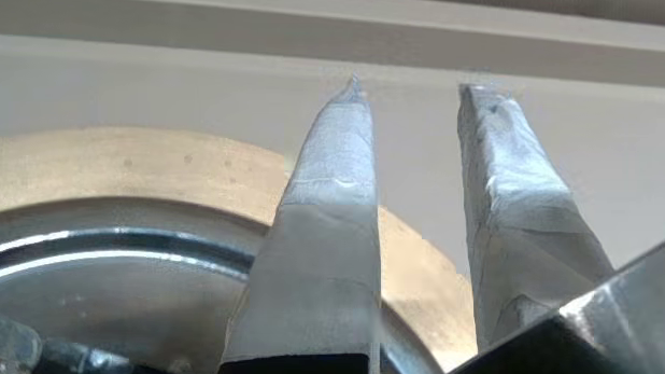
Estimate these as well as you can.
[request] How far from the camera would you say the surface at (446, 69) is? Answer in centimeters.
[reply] 31.6
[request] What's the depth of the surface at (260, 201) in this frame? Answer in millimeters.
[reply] 256
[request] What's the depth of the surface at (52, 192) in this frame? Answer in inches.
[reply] 9.4
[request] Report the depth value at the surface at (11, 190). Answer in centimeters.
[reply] 23.5
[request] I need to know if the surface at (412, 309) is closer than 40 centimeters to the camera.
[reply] yes
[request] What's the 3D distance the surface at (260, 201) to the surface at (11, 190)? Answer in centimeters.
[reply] 8.3
